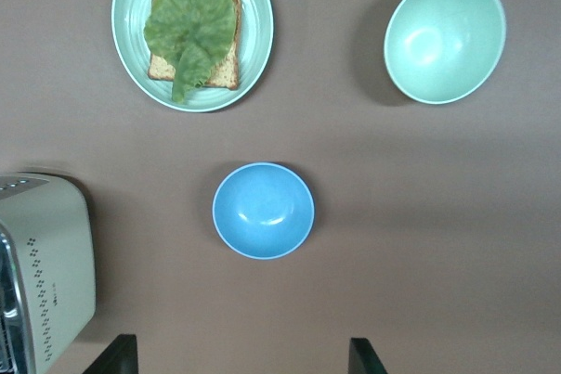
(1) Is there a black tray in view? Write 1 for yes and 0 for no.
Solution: 0
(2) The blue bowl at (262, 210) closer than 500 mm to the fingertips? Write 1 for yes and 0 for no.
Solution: 1
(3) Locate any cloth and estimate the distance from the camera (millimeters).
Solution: This photo doesn't show any cloth.
